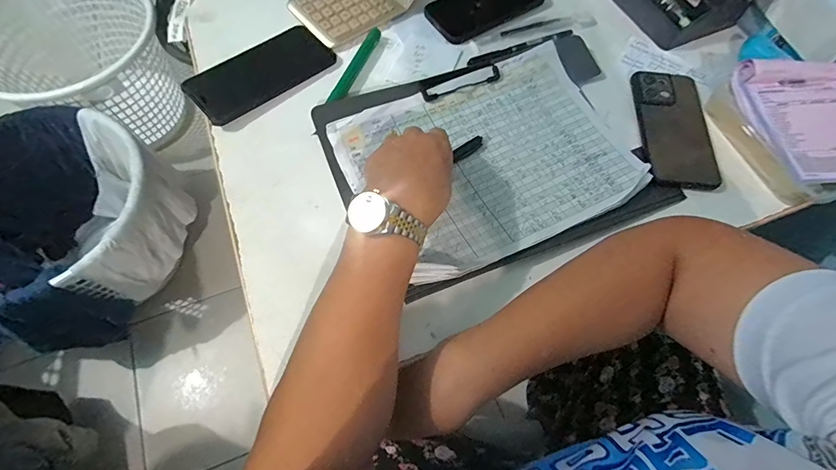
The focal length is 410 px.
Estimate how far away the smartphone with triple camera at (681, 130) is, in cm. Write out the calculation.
Edges: (657, 72), (689, 189)
Real size ≈ 13.7 cm
Size in pixels = √((689 - 657)² + (189 - 72)²) = 121 px
Distance from the camera = focal length · real size / size in pixels = 410 · 13.7 / 121 = 46.4 cm
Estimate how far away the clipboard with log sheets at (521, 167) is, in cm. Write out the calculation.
Edges: (312, 111), (682, 198)
Real size ≈ 41.0 cm
Size in pixels = √((682 - 312)² + (198 - 111)²) = 380 px
Distance from the camera = focal length · real size / size in pixels = 410 · 41.0 / 380 = 44.2 cm
